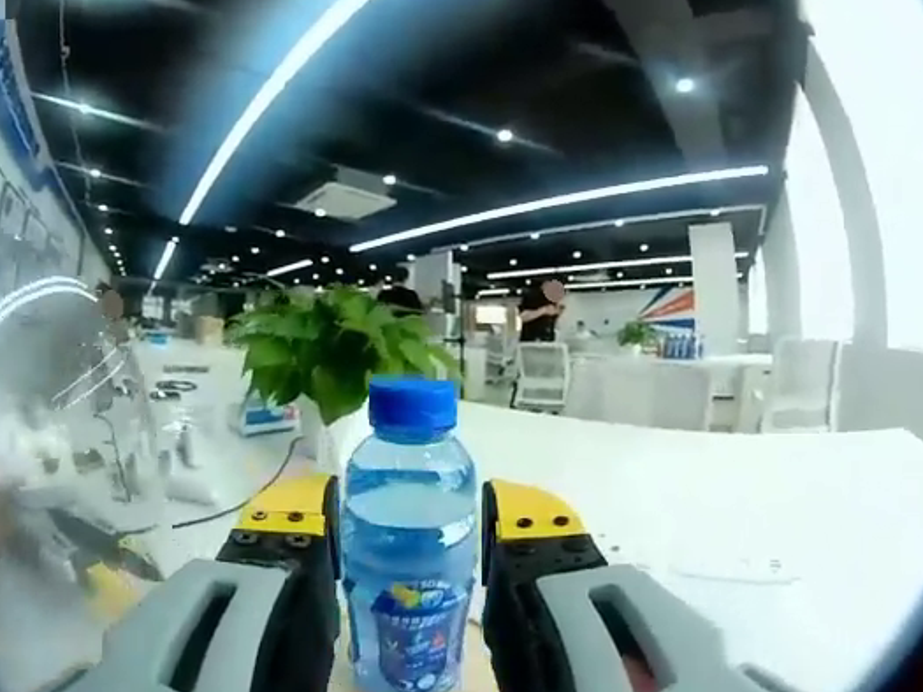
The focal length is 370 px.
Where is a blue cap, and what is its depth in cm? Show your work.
Pixel: (410, 408)
Edges: (370, 410), (456, 410)
Apparent size = 456 − 370 = 86 px
Actual size ≈ 3.6 cm
Distance from the camera = focal length × actual size ÷ apparent size = 370 × 3.6 ÷ 86 = 15.5 cm
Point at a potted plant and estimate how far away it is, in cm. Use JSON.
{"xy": [317, 346], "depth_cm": 55.3}
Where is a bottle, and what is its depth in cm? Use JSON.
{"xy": [410, 543], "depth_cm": 13.0}
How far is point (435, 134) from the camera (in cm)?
307.6
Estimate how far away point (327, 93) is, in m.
2.61
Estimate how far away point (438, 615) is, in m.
0.12
